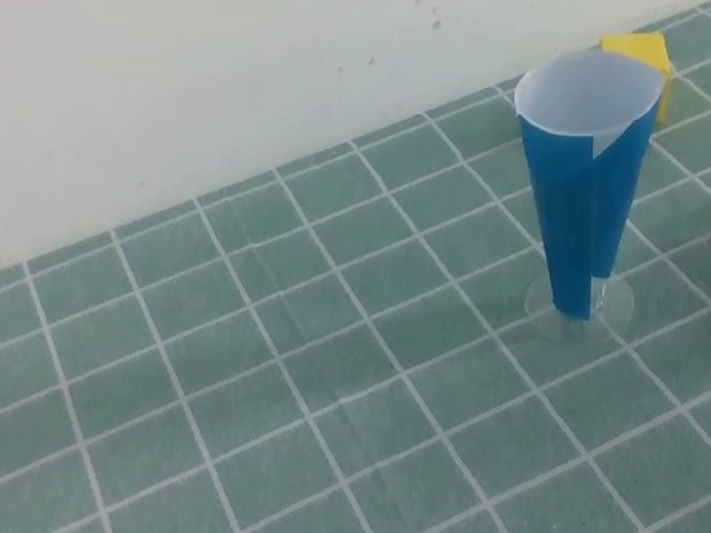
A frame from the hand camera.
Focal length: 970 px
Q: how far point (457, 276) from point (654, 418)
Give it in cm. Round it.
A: 13 cm
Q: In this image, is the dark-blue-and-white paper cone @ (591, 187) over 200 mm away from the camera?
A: yes
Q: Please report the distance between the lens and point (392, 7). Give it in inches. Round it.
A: 22 in
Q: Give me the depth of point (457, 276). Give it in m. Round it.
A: 0.50 m
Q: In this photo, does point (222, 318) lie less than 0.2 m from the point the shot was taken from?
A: no
